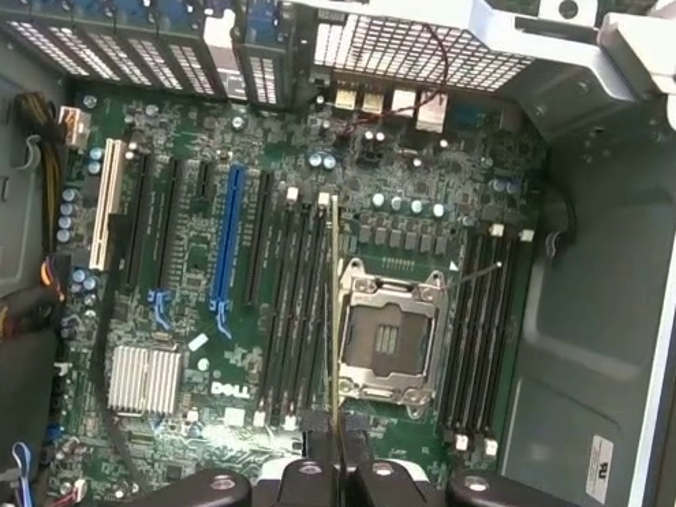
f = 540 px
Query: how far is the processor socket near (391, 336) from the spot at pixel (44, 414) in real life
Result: Around 0.230 m.
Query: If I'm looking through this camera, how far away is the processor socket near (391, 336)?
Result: Estimated at 0.368 m.
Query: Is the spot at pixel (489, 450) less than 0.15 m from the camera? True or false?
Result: false
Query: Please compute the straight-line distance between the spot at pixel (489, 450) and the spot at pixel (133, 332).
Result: Close to 0.251 m.
